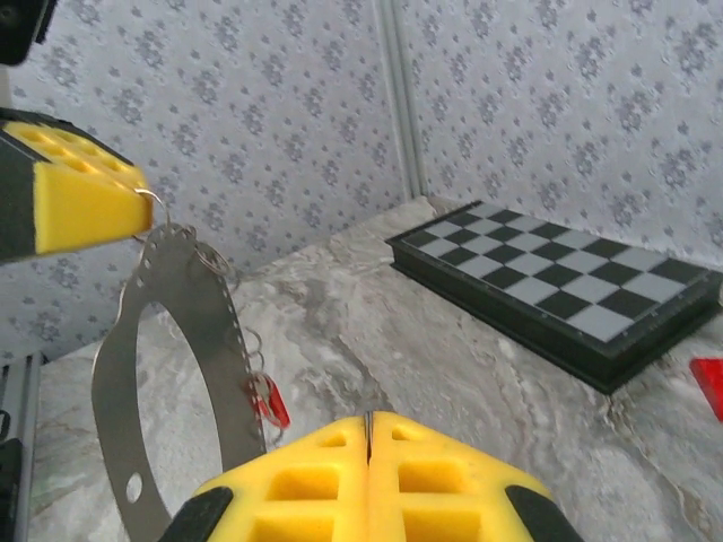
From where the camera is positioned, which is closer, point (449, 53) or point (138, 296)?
point (138, 296)

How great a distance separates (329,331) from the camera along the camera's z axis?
0.548 metres

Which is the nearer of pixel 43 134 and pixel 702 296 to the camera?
pixel 43 134

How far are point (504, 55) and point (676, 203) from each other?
0.318m

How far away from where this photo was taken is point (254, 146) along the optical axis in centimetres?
74.6

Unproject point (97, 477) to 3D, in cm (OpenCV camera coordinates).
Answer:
(-25.2, 19.6, 41.5)

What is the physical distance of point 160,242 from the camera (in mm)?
187

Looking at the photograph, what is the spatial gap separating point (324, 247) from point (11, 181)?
616mm

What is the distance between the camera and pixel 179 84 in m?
0.656

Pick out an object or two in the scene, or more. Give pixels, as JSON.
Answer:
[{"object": "red-headed key", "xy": [269, 402]}]

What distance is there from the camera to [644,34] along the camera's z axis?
49.5 centimetres

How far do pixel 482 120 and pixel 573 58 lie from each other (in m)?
0.185

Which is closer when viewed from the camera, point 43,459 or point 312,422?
point 312,422

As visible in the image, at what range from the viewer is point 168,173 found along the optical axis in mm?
683

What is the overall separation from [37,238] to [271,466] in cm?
15.0

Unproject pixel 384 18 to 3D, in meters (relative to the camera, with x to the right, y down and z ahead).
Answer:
(0.039, -0.457, 0.791)

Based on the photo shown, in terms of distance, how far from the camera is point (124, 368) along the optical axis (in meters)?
0.178

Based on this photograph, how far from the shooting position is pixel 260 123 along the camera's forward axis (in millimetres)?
740
